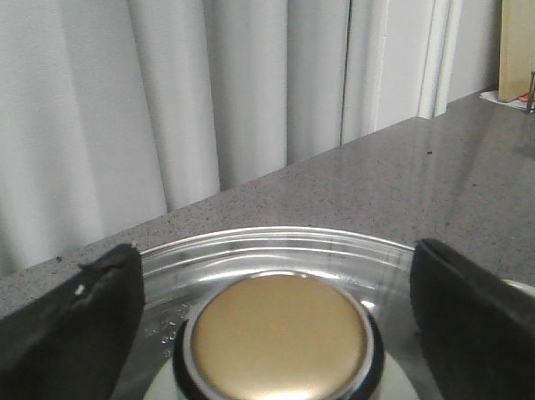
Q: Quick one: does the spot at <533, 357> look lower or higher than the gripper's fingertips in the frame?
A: lower
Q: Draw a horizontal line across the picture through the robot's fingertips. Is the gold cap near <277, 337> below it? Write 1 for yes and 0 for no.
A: 1
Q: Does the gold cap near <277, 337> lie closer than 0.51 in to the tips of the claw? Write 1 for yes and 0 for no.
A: 0
